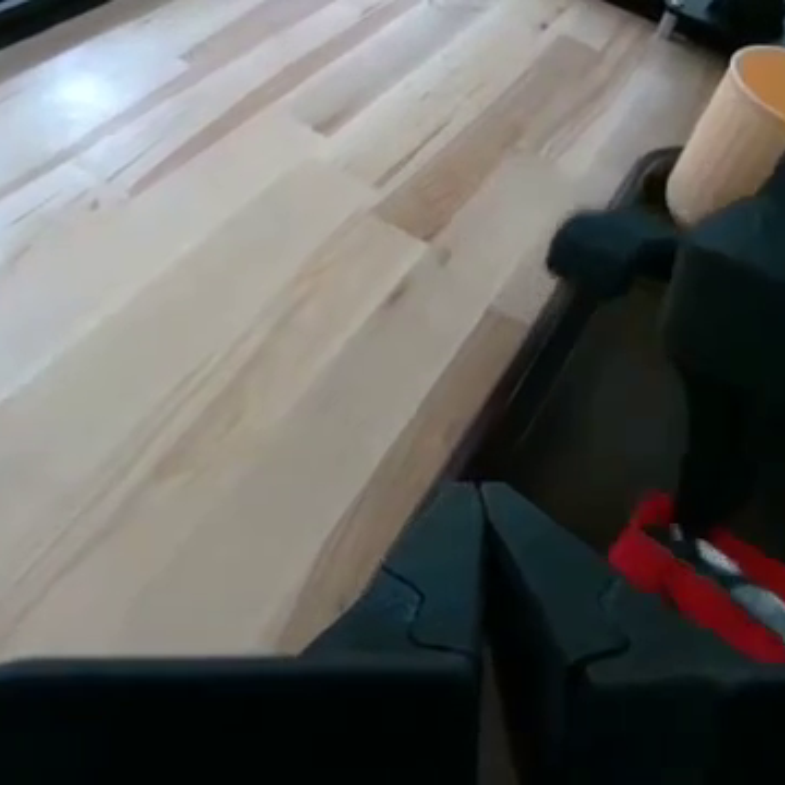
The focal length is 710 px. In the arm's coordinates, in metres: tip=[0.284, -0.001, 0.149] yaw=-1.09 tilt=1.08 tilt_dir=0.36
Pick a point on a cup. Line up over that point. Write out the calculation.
Cup: pixel (757, 116)
Spot straight below the gripper: (353, 765)
Offset right in the image ≈ 0.162 m
Offset up in the image ≈ 0.266 m
Image right, in the arm's axes = (cos(yaw), sin(yaw)) = (cos(-1.09), sin(-1.09)) = (0.462, -0.887)
Image up, in the arm's axes = (-sin(yaw), cos(yaw)) = (0.887, 0.462)
Move = offset right × image right + offset up × image up = 0.162 × (0.462, -0.887) + 0.266 × (0.887, 0.462) = (0.311, -0.021) m
Target = tip + move = (0.284, -0.001) + (0.311, -0.021) = (0.595, -0.022) m
Distance to move = √(0.311² + (-0.021)²) = 0.312 m
Lined up already (within 0.02 m)? 0.312 ≥ 0.02, so no
